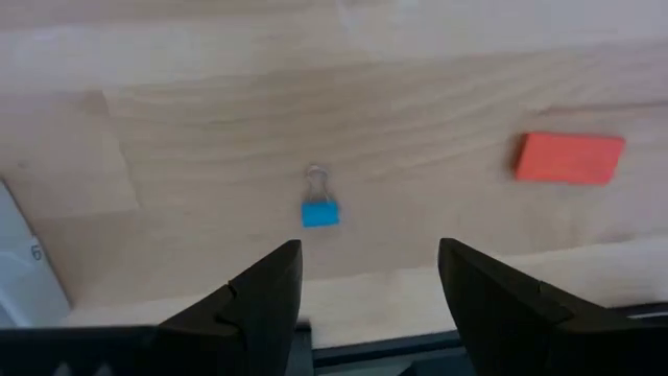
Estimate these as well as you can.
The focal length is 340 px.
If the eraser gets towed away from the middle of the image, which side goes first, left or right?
right
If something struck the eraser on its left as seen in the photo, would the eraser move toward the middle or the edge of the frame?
the edge
